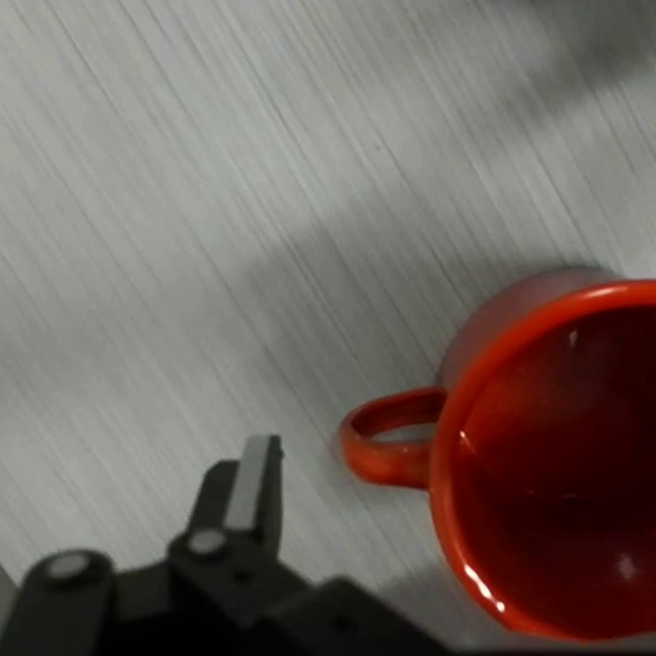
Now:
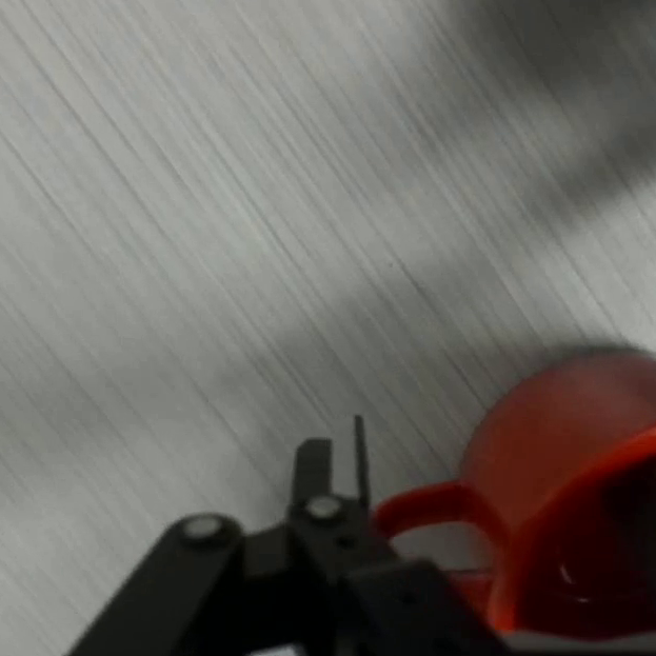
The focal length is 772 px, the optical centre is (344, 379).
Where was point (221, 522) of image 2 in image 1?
on the gripper
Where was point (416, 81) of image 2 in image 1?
out of view
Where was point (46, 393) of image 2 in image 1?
[73, 243]
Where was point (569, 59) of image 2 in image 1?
out of view
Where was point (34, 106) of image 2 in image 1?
out of view
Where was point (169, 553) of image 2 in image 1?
on the gripper
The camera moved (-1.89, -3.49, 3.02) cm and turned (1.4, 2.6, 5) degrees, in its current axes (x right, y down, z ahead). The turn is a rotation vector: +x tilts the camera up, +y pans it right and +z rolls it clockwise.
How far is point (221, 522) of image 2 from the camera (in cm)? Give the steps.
Same point in image 1: it moves with the camera, so can't triangulate
Depth ~ 11.8 cm
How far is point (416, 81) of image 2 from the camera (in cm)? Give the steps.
Same point in image 1: out of view, so can't triangulate
Depth ~ 19.9 cm
